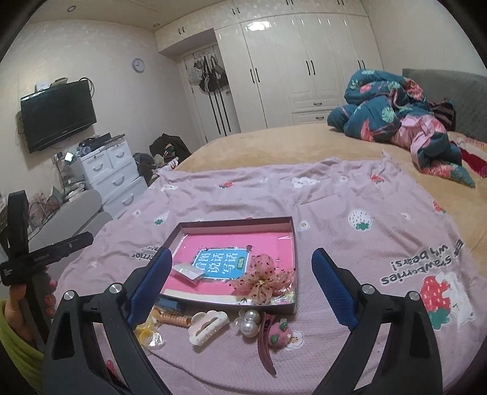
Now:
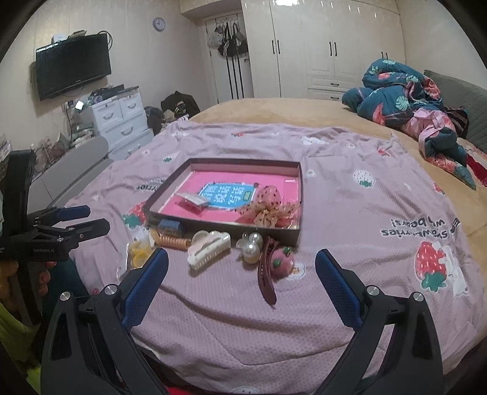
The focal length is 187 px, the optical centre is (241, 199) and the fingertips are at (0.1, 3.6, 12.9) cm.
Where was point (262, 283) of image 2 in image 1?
[262, 355]
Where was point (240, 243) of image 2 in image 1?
[238, 320]
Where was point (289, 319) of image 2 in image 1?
[289, 386]
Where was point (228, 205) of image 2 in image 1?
[223, 275]
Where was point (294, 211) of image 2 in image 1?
[289, 279]
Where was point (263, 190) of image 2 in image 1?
[255, 259]
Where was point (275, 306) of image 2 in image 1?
[276, 375]
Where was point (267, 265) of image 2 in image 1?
[265, 341]
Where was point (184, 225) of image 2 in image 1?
[182, 304]
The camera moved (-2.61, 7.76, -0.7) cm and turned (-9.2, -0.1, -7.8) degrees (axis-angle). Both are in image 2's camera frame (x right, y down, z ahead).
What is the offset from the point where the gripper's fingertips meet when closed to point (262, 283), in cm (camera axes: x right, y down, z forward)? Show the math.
Same point in image 1: (262, 355)
Lens distortion: too large to triangulate
Depth ≈ 23.4 cm
Right of the camera ≈ 2.8 cm
Down from the camera ≈ 11.3 cm
From the fingertips = (right, down, depth) − fingertips = (2.8, 11.3, 23.4) − (0.1, 3.6, 12.9) = (2.7, 7.7, 10.5) cm
If I closed now, would that point be between the fingertips? no
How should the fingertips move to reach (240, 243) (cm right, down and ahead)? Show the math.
Same point in image 1: (238, 320)
Lens distortion: too large to triangulate
Depth ≈ 27.6 cm
Right of the camera = (x − centre x) × depth / focal length = (240 − 241) × 27.6 / 187 = -0.1 cm
Down from the camera = (y − centre y) × depth / focal length = (243 − 199) × 27.6 / 187 = 6.5 cm
From the fingertips = (right, down, depth) − fingertips = (-0.1, 6.5, 27.6) − (0.1, 3.6, 12.9) = (-0.2, 2.9, 14.7) cm
If I closed now, would that point be between the fingertips? no
